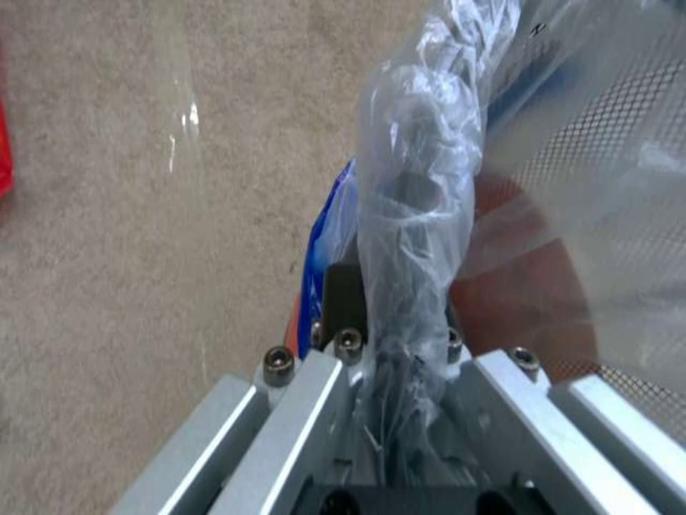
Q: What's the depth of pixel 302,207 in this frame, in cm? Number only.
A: 44.4
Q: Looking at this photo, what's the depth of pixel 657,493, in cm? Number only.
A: 6.0
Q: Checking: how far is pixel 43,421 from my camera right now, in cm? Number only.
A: 31.3
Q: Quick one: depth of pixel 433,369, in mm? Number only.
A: 92
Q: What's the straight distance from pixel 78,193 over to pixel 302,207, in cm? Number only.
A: 24.4
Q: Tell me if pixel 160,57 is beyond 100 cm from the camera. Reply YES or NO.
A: NO.
